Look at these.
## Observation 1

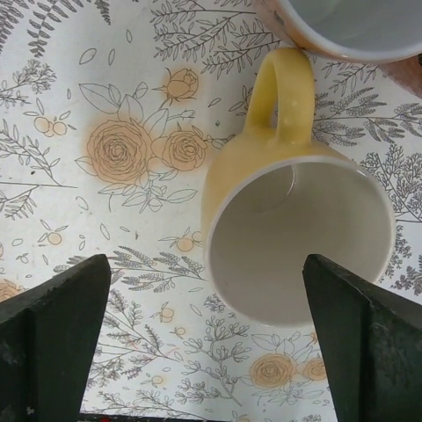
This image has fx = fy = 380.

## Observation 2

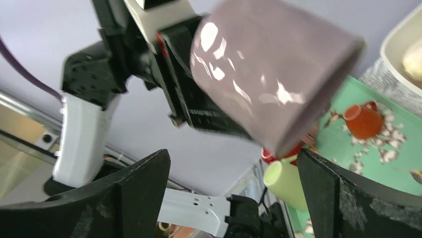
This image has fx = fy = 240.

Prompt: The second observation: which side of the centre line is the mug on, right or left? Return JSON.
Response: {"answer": "right"}

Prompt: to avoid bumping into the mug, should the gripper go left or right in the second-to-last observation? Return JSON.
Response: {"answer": "left"}

